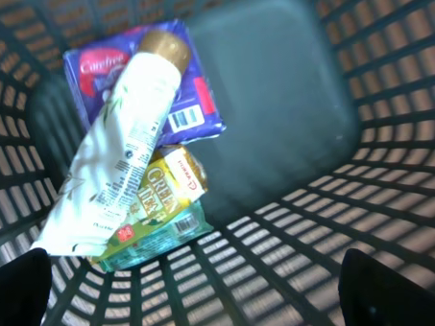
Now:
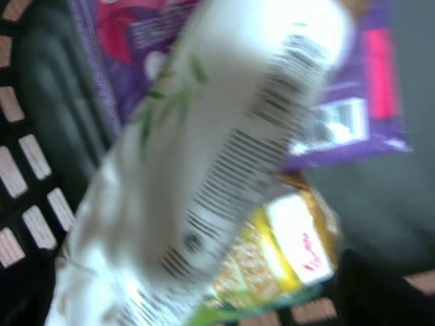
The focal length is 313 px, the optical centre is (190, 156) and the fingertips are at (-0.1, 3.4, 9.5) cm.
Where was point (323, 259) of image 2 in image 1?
[197, 182]
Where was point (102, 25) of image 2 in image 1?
[81, 81]
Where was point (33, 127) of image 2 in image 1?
[34, 143]
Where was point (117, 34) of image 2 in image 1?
[89, 85]
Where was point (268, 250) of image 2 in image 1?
[170, 181]
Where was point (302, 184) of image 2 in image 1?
[180, 146]
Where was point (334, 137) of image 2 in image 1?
[189, 123]
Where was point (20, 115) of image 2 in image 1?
[28, 135]
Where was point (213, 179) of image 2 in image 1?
[135, 127]
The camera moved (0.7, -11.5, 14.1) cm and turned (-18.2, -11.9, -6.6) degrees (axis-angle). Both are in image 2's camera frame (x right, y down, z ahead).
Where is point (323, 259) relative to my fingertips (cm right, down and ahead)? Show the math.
In image 1: (197, 182)
Lens distortion: small
Without the rotation = (197, 182) rotated by (18.2, 11.9, 6.6) degrees = (267, 85)
Shift in y = 85 − 259 = -174 px
Pixels from centre = 85 − 156 = -71 px
Depth = (focal length × move down − pixels from centre × move ahead) / shift = (313 × (-11.5) − (-71) × 14.1) / (-174) = (-3599.5 − (-1001.1)) / (-174) = -2598.4 / (-174) = 14.9 cm
Right of the camera = (x − centre x) × depth / focal length = (323 − 190) × 14.9 / 313 = 6.3 cm
Down from the camera = (y − centre y) × depth / focal length = (259 − 156) × 14.9 / 313 = 4.9 cm
Offset = (right, down, depth) − fingertips = (6.3, 4.9, 14.9) − (-0.1, 3.4, 9.5) = (6.4, 1.5, 5.4) cm
Would the fingertips close on that exact spot? no
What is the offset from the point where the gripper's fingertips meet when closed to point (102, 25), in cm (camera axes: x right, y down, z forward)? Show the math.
In image 1: (81, 81)
Lens distortion: small
Without the rotation = (81, 81) rotated by (18.2, 11.9, 6.6) degrees = (156, -40)
Shift in y = -40 − 25 = -65 px
Pixels from centre = -40 − 156 = -196 px
Depth = (focal length × move down − pixels from centre × move ahead) / shift = (313 × (-11.5) − (-196) × 14.1) / (-65) = (-3599.5 − (-2763.6)) / (-65) = -835.9 / (-65) = 12.9 cm
Right of the camera = (x − centre x) × depth / focal length = (102 − 190) × 12.9 / 313 = -3.6 cm
Down from the camera = (y − centre y) × depth / focal length = (25 − 156) × 12.9 / 313 = -5.4 cm
Offset = (right, down, depth) − fingertips = (-3.6, -5.4, 12.9) − (-0.1, 3.4, 9.5) = (-3.5, -8.8, 3.4) cm
Would the fingertips close on that exact spot? no
